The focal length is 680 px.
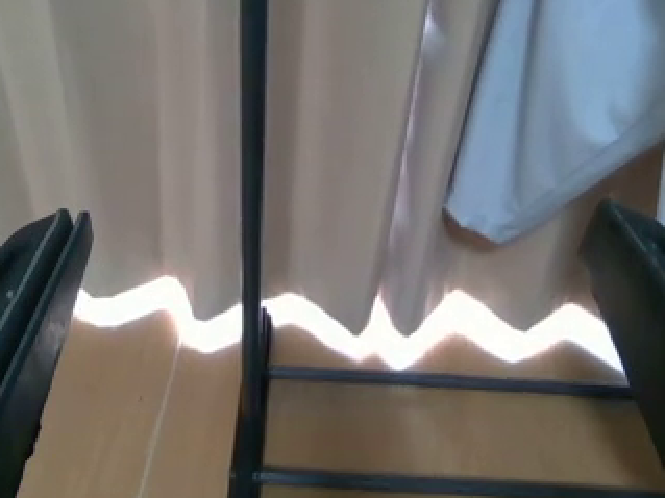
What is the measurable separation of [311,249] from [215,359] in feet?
0.717

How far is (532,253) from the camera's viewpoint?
0.934m

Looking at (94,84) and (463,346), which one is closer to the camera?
(94,84)

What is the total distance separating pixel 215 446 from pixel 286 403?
0.116 metres

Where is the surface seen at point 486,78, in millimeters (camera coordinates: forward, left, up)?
(758, -166, 187)

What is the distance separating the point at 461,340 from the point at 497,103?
408mm

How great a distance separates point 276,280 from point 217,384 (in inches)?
7.00

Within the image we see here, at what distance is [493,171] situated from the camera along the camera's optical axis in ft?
2.688

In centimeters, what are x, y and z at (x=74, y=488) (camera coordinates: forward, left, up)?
(83.7, 32.8, -30.3)

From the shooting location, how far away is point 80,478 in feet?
2.779

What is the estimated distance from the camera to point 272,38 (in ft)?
2.509

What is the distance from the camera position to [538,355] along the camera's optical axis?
103.2 cm

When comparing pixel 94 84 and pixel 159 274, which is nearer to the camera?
pixel 94 84

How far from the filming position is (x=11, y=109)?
0.838 meters

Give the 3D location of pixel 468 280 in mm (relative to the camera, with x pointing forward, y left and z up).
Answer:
(1020, -197, -45)

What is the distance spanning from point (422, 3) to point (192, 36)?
0.246 m

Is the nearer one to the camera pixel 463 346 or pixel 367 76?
pixel 367 76

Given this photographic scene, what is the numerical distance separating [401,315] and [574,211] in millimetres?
284

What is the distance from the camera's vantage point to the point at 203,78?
762 mm

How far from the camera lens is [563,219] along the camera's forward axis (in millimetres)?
875

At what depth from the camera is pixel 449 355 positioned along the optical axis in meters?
1.025
